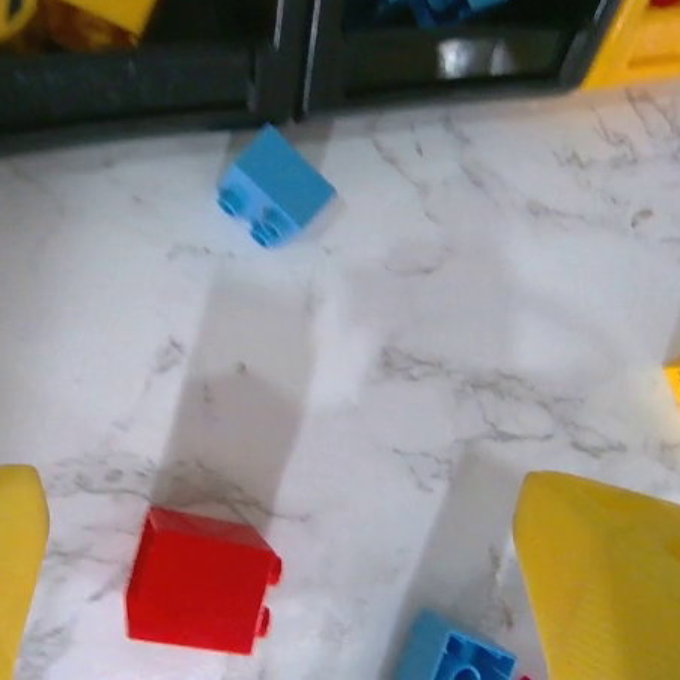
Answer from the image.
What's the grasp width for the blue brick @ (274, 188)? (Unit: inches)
1.2in
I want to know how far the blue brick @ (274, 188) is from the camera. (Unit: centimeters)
19.0cm
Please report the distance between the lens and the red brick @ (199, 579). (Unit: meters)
0.174m
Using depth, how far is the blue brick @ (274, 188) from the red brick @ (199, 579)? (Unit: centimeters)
12.2cm
